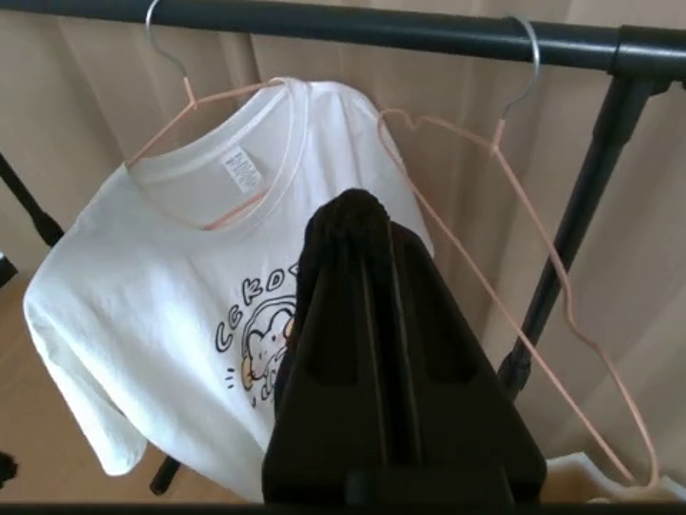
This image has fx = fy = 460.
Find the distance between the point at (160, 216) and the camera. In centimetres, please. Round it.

43 centimetres

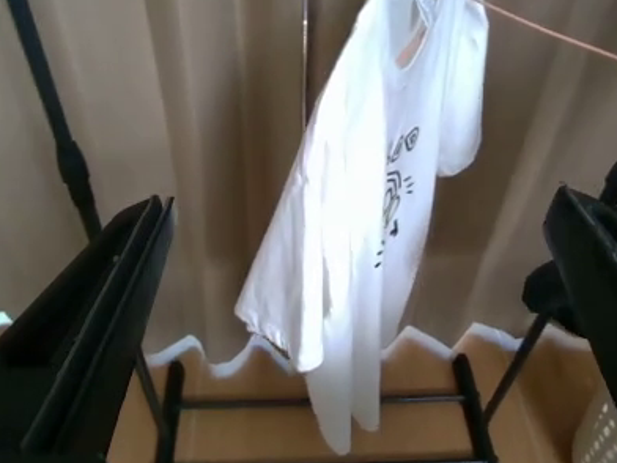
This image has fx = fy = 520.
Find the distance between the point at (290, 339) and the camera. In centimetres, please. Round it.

53 centimetres

